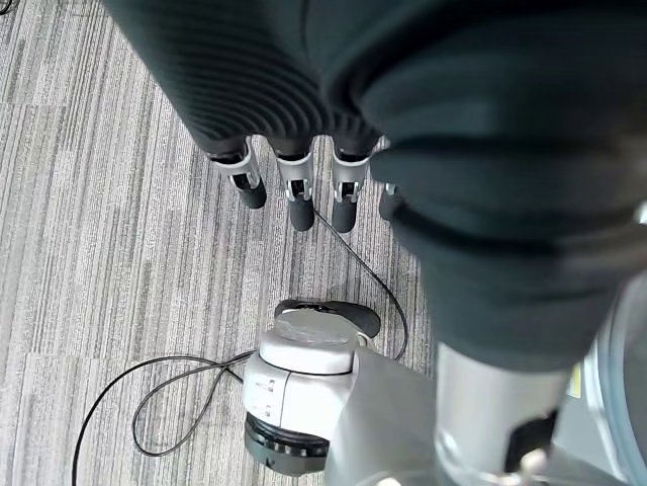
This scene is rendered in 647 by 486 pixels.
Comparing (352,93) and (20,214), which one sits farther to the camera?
(20,214)

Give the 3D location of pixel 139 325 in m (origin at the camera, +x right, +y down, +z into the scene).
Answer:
(-0.345, 0.116, 0.573)

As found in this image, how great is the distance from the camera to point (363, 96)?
0.063m

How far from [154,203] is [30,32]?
0.436m

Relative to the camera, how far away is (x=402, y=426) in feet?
0.620

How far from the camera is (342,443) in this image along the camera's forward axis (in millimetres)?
188

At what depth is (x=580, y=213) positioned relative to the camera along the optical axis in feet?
0.177

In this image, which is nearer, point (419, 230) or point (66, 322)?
point (419, 230)

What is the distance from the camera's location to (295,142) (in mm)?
109

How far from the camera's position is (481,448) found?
3.73 inches

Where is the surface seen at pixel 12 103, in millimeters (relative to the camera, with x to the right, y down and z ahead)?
(-605, -300, 595)

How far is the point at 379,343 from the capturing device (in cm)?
57.2

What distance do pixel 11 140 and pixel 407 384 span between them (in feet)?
2.666

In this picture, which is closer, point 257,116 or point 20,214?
point 257,116

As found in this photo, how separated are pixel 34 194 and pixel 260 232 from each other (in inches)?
16.60

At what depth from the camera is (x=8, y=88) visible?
59.7cm

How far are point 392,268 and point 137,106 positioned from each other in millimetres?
567

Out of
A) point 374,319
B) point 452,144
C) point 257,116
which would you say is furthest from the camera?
point 374,319

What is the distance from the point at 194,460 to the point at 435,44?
27.09 inches

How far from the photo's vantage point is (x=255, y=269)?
581mm

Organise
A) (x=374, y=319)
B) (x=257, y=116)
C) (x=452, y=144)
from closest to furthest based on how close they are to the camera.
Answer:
1. (x=452, y=144)
2. (x=257, y=116)
3. (x=374, y=319)

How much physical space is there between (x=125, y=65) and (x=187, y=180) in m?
0.256

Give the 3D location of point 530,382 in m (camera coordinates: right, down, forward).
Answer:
(0.048, 0.029, 0.077)
